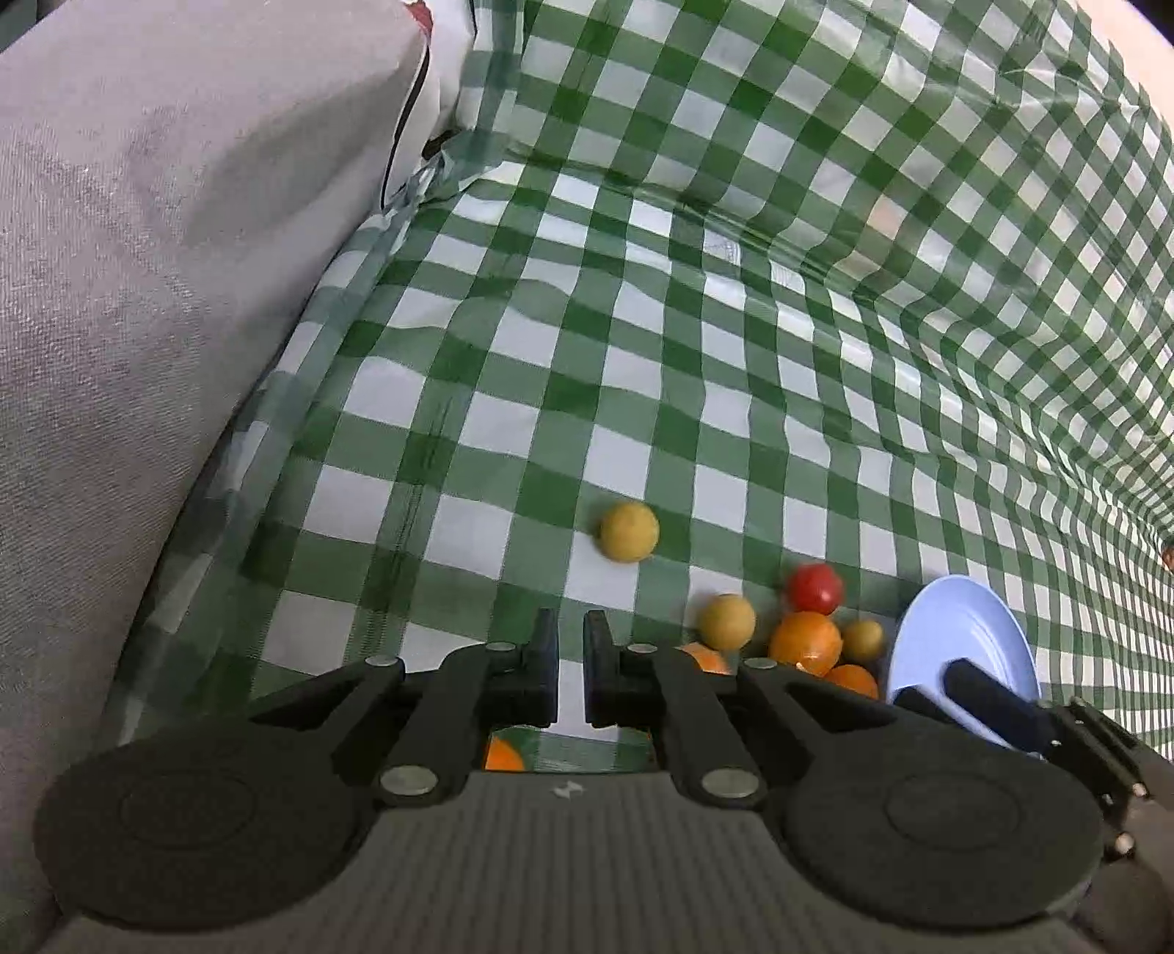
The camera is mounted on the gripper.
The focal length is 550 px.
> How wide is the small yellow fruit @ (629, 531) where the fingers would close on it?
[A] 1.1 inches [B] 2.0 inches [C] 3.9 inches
A
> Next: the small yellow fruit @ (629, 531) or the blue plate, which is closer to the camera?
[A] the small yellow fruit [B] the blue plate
A
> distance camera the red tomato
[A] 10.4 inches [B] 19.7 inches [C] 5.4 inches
A
